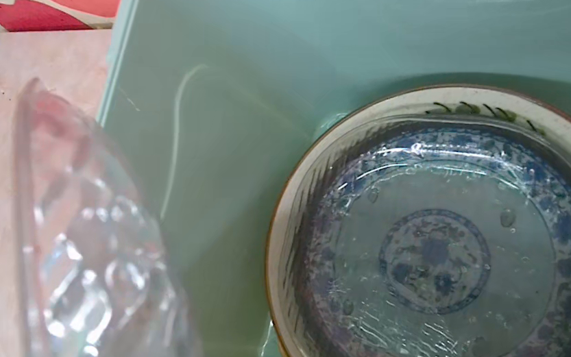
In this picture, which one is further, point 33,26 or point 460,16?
point 33,26

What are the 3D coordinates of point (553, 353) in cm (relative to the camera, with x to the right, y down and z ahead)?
(11.9, 7.6, 23.5)

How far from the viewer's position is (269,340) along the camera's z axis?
0.342 m

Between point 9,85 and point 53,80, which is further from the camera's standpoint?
point 9,85

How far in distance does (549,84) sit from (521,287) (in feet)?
0.321

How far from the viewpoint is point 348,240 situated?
0.291 metres

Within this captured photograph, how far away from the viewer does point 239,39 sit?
0.260 metres

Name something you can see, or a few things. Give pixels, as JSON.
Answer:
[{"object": "clear glass plate", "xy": [107, 310]}]

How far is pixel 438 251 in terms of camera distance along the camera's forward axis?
0.274 m

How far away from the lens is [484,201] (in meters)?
0.271

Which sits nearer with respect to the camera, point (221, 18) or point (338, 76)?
point (221, 18)

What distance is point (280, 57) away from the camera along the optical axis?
0.285 meters

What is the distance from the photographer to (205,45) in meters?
0.246

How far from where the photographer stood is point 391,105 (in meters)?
0.287

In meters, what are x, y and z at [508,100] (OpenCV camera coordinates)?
(0.107, -0.035, 0.263)

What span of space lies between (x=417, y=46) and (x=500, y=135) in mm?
60

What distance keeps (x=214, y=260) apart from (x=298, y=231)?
0.055 m

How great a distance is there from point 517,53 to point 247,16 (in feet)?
0.429
